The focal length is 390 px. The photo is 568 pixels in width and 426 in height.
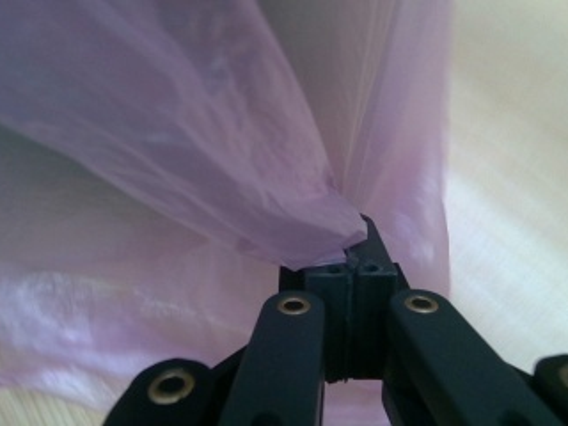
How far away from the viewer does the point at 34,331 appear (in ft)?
0.393

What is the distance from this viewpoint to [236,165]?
16.2 cm

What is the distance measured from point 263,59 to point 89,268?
0.396ft

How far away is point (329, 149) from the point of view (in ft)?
0.548

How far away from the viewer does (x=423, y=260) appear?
0.430 feet

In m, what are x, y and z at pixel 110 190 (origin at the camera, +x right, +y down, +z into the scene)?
(-0.071, -0.009, 0.162)

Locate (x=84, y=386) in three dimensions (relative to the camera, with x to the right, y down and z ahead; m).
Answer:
(-0.055, 0.048, 0.109)

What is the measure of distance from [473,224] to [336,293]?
0.093 meters

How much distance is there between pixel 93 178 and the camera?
166 millimetres

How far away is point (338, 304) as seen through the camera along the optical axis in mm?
79

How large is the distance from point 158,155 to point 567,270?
0.166 m

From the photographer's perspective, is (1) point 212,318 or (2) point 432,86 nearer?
(1) point 212,318

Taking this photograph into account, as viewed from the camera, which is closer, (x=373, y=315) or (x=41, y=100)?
(x=373, y=315)

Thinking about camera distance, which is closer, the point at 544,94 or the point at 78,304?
the point at 78,304

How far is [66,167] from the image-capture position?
0.169 m

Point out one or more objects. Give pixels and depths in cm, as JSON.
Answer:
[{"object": "pink bag", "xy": [148, 107], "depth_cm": 17.5}]

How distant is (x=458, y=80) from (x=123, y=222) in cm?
16.0

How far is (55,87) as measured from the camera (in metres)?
0.179
